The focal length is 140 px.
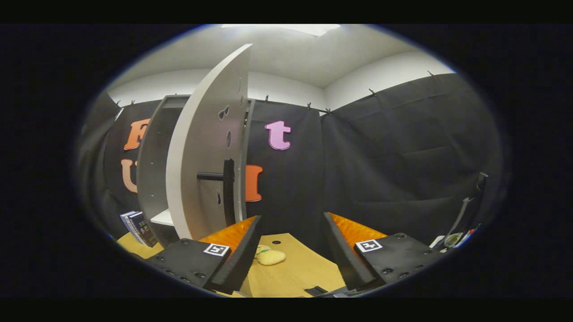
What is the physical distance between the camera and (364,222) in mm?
866

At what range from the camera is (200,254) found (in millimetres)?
62

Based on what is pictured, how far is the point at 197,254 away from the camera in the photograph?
61 millimetres

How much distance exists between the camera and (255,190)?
3.281ft

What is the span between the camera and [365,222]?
2.819ft

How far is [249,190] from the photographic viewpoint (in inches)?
38.76

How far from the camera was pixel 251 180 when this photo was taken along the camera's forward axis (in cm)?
99.2

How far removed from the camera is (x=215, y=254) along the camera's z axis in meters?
0.067

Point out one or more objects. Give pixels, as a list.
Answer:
- light wooden desk (295, 273)
- white shelf (163, 218)
- cabinet (154, 165)
- dark bar handle (226, 188)
